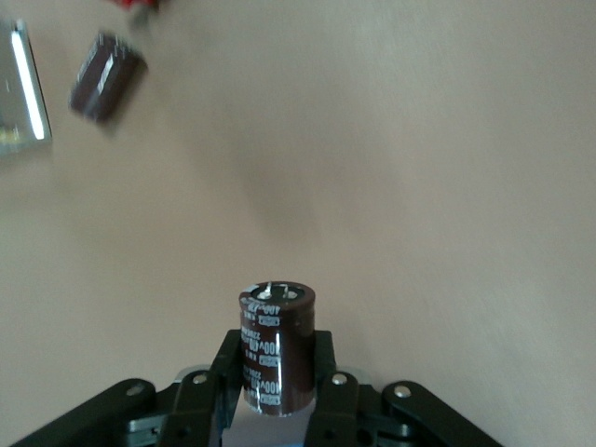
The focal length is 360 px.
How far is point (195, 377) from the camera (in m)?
0.118
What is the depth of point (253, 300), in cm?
13.2
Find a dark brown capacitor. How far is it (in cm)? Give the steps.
Pixel: (277, 345)
Edge pixels: (277, 281), (277, 415)
Apparent size = 415 - 281 = 134 px
True size ≈ 5.0 cm
Depth = focal length × true size / apparent size = 360 × 5.0 / 134 = 13.4 cm
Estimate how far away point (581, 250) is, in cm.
21.0
